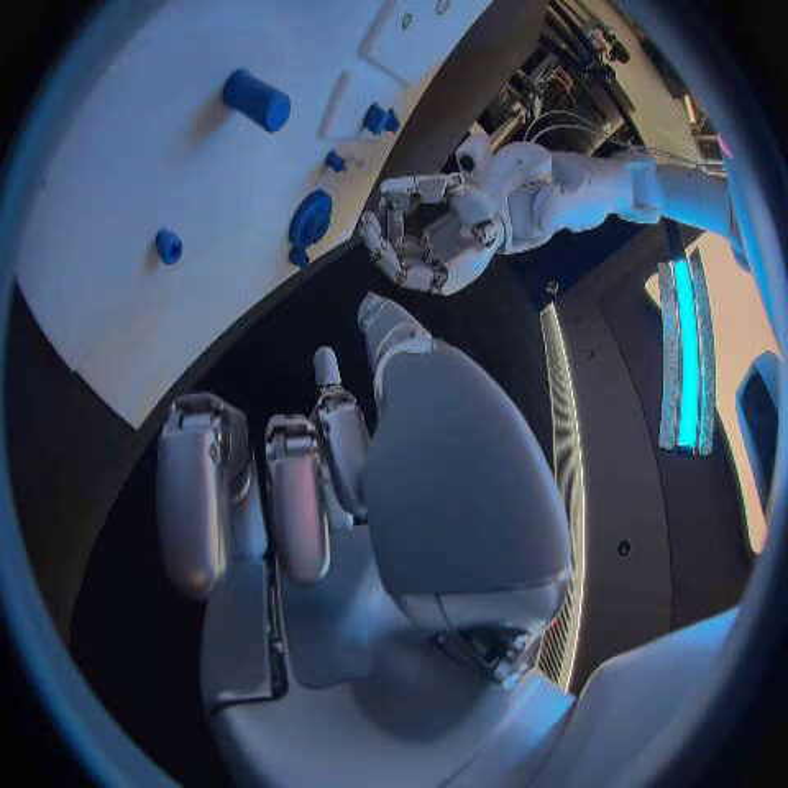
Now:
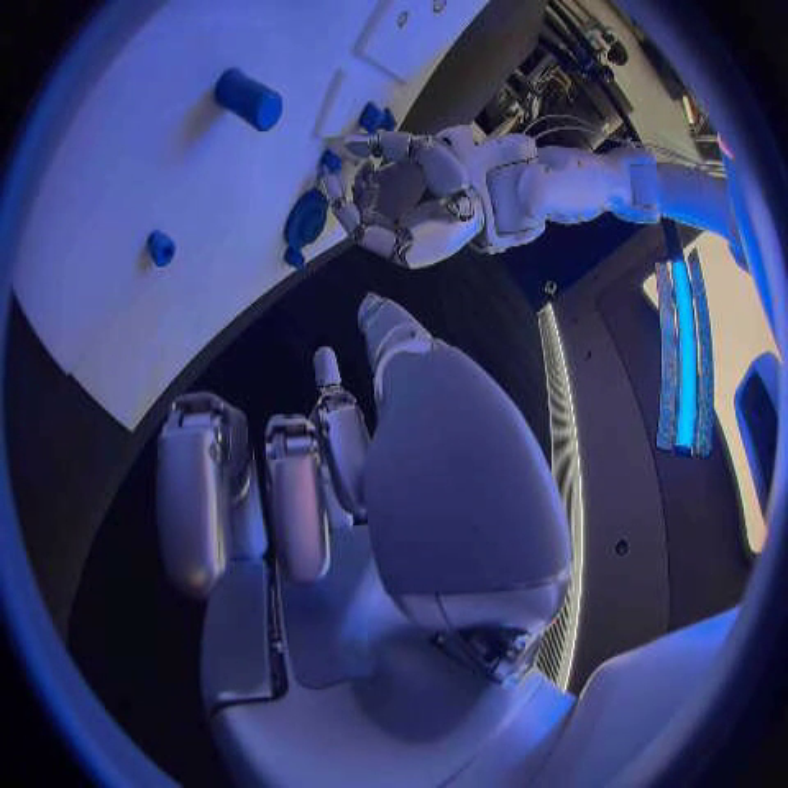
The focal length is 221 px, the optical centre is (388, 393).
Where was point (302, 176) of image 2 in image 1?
[307, 176]
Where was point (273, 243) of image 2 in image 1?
[277, 243]
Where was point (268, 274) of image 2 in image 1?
[273, 274]
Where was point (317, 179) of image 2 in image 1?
[322, 180]
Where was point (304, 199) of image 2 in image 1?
[309, 199]
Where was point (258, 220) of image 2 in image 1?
[263, 220]
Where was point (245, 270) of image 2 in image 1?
[249, 269]
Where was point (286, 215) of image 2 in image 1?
[291, 215]
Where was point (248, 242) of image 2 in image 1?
[253, 241]
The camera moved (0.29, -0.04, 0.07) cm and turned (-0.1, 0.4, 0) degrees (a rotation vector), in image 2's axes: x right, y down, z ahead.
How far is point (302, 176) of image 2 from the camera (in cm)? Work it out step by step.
Match in image 1: (307, 176)
Lens distortion: too large to triangulate
Depth by eye ≈ 16.3 cm
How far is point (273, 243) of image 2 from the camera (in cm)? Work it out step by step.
Match in image 1: (277, 243)
Lens distortion: too large to triangulate
Depth by eye ≈ 19.6 cm
